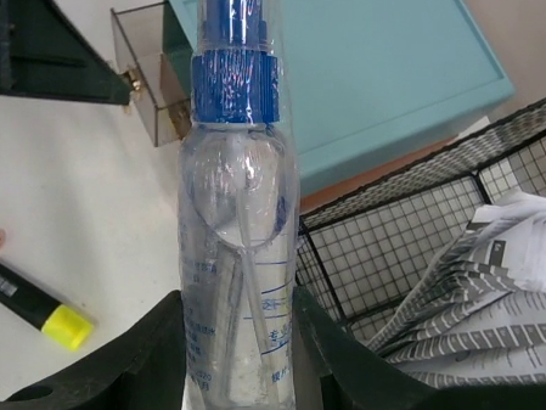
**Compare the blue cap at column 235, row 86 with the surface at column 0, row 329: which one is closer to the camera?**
The blue cap at column 235, row 86

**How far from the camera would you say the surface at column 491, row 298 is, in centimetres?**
26.3 cm

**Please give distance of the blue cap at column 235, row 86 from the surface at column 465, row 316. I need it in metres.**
0.223 m

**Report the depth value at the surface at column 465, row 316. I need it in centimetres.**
27.8 cm

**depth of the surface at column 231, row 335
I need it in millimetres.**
123 mm

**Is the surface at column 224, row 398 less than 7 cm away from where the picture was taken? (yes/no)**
No

